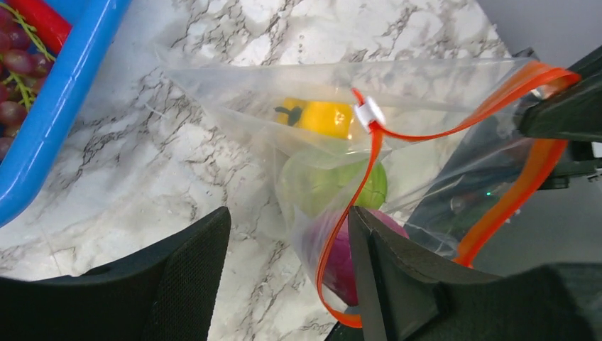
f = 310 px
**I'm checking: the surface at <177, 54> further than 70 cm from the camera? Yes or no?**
No.

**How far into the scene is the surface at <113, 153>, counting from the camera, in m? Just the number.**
0.28

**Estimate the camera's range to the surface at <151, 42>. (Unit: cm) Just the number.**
31

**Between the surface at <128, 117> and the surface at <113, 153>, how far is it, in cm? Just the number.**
4

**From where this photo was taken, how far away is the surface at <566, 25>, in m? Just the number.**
0.55

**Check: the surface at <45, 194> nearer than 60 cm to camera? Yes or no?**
Yes.

